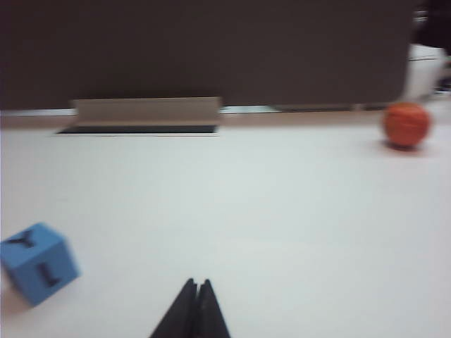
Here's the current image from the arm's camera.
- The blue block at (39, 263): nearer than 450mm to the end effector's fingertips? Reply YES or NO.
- YES
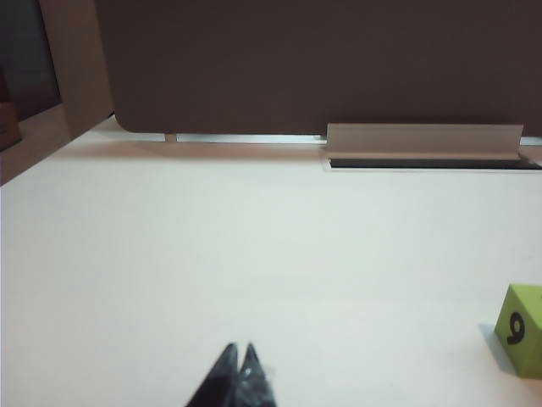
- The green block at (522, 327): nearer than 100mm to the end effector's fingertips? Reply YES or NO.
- NO
